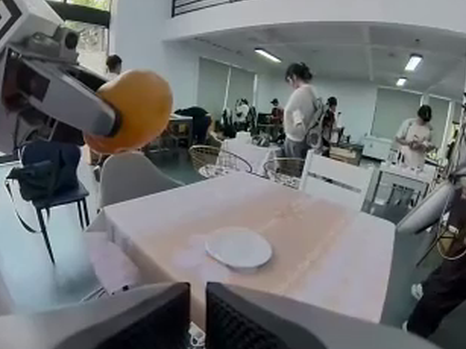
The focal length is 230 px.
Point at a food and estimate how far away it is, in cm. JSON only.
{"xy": [132, 111], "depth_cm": 17.6}
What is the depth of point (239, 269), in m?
0.461
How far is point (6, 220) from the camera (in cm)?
178.8
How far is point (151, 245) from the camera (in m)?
0.519
